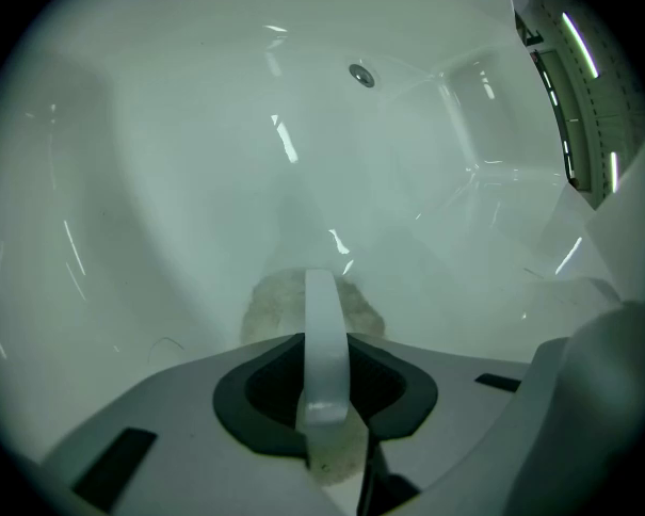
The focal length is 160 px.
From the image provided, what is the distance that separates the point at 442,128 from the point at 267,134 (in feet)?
1.66

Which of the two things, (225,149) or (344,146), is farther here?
(344,146)

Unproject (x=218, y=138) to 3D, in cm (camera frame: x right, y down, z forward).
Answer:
(-12.3, -14.2, 14.3)

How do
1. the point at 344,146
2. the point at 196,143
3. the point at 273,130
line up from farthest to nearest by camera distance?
the point at 344,146 → the point at 273,130 → the point at 196,143

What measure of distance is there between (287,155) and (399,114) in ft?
0.94

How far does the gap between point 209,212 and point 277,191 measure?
0.09 m

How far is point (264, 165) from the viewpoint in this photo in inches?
6.88

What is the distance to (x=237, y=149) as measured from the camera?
0.16m

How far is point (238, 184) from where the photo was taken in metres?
0.17

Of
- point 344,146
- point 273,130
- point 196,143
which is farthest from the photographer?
point 344,146

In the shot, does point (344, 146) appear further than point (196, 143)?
Yes

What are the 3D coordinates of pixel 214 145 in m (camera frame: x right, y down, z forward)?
(-0.125, -0.131, 0.143)

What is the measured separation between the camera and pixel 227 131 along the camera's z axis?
0.481 feet

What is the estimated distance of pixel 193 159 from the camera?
13.5 cm

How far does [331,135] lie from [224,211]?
18.5 centimetres

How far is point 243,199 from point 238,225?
3.1 centimetres

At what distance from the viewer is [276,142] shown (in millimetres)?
176

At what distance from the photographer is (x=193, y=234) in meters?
0.15

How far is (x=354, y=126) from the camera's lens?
22.0 cm

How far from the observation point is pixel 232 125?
14.7cm

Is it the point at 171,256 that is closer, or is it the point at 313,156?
the point at 171,256

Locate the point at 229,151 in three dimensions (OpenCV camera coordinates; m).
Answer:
(-0.108, -0.125, 0.153)

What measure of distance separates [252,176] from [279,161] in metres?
0.04
